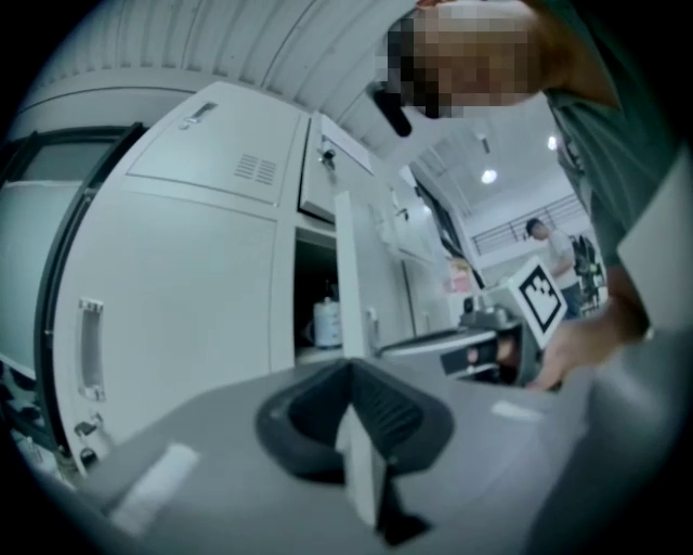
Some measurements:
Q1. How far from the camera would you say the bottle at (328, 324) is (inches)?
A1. 13.4

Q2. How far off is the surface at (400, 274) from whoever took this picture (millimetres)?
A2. 401

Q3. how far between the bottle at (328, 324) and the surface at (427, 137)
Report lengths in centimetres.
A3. 168.5

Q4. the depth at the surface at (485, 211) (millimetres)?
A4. 5002

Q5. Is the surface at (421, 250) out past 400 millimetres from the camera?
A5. Yes

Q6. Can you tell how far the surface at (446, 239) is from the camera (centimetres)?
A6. 341.8

